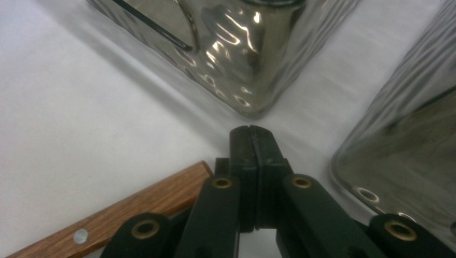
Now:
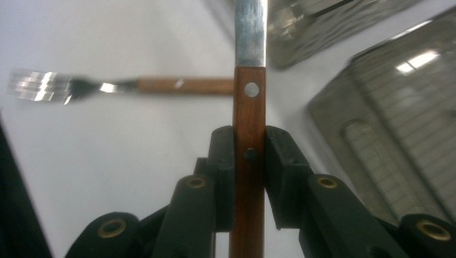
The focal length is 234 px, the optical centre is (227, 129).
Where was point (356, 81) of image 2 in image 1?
moved
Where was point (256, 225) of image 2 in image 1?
moved
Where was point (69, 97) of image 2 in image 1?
out of view
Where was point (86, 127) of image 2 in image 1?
out of view
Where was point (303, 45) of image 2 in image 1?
[287, 69]
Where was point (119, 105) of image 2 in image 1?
out of view
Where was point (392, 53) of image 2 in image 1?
moved
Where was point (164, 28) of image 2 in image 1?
[38, 121]
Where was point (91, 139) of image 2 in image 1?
out of view
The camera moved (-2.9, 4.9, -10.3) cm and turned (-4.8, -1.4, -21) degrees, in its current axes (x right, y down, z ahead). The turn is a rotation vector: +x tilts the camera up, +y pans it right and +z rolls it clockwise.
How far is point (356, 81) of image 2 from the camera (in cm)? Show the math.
Same point in image 1: it moved, so can't triangulate
Estimated depth ≈ 14.1 cm
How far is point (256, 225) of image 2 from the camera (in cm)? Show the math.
Same point in image 1: it moved, so can't triangulate
Estimated depth ≈ 9.0 cm
